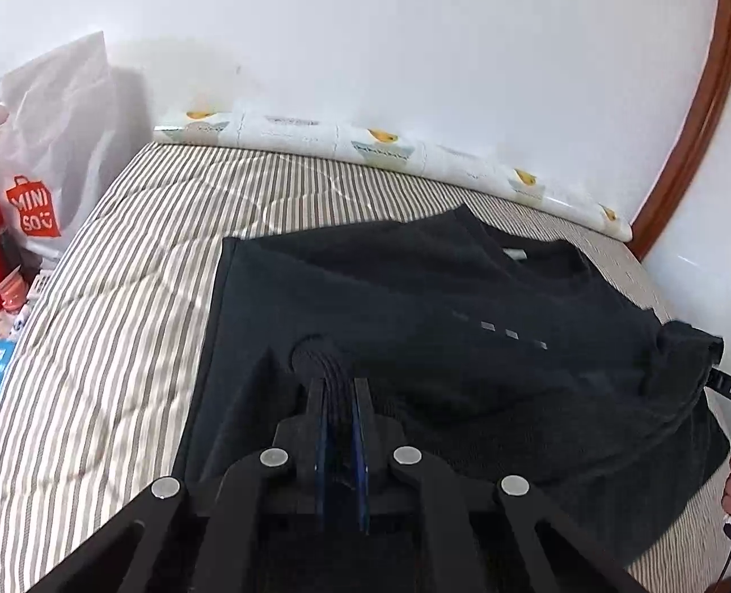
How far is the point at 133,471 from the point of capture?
13.8 cm

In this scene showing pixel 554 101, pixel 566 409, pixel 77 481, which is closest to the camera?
pixel 77 481

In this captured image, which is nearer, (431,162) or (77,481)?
(77,481)

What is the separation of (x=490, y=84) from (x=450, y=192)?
183 millimetres

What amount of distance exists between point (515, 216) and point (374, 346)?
0.359 meters

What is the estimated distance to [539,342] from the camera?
261 millimetres

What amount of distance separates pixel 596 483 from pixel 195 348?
0.288 m

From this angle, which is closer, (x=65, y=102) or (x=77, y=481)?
(x=77, y=481)

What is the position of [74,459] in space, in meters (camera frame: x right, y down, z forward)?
(-0.157, 0.091, 0.126)

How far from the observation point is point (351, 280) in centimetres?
24.2

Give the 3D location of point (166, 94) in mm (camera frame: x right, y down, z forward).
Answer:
(-262, -276, 358)

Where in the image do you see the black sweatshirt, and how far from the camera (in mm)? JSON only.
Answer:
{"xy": [456, 337], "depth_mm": 230}

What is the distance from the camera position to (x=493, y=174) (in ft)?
1.552

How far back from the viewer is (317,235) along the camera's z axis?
266 millimetres

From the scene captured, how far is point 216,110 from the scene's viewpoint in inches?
15.40

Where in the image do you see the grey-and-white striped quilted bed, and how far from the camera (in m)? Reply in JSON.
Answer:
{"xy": [115, 337], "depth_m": 0.185}

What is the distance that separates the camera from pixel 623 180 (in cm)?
56.1

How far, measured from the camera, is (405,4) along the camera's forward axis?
0.329 metres

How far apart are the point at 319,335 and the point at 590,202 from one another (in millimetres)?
598
